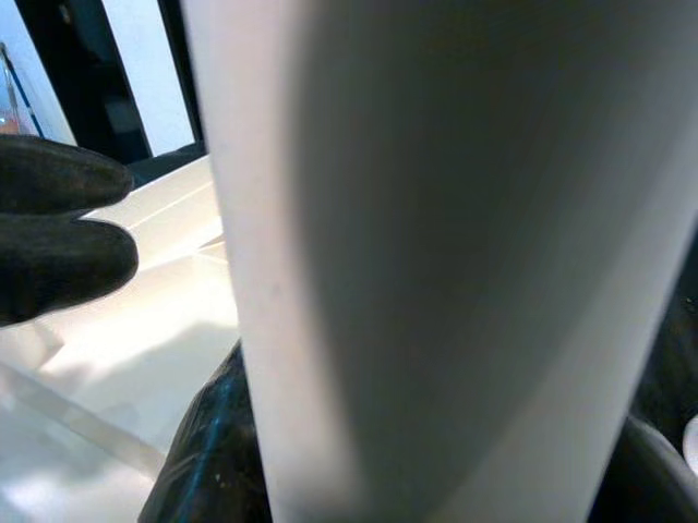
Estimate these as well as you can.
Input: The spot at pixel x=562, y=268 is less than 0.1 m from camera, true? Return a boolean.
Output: True
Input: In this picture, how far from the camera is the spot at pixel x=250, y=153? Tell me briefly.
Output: About 0.05 m.
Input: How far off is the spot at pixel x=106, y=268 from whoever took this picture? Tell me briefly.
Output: Maybe 0.11 m.
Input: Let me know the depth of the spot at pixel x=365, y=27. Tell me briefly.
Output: 0.04 m or so.
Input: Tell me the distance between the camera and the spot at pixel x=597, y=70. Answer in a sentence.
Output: The depth is 0.04 m.
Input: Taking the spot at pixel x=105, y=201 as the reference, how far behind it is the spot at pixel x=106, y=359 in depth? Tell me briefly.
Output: 0.09 m farther.
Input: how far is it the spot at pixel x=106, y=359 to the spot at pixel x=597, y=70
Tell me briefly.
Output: Around 0.26 m, point to point.
